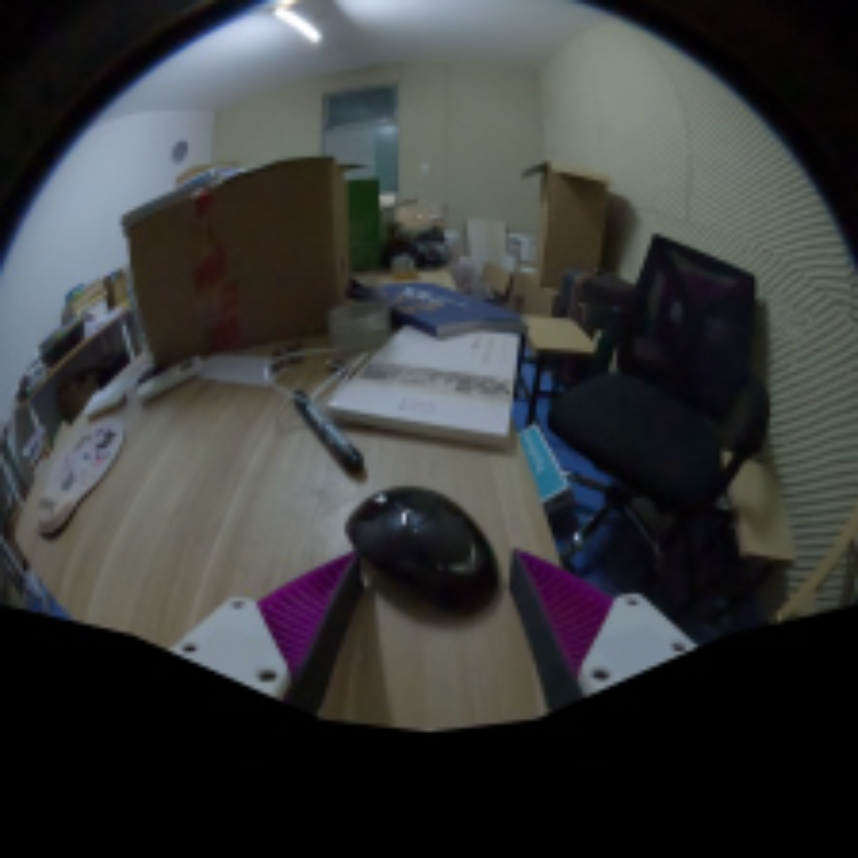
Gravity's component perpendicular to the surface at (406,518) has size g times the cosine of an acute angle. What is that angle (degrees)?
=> 6
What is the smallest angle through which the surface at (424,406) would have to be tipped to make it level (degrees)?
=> 2
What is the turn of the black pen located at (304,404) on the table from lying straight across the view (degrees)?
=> 51
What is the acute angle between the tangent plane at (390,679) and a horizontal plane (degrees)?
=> 0
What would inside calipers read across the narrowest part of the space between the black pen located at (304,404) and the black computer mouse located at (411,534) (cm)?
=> 5.8
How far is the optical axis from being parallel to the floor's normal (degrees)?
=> 53
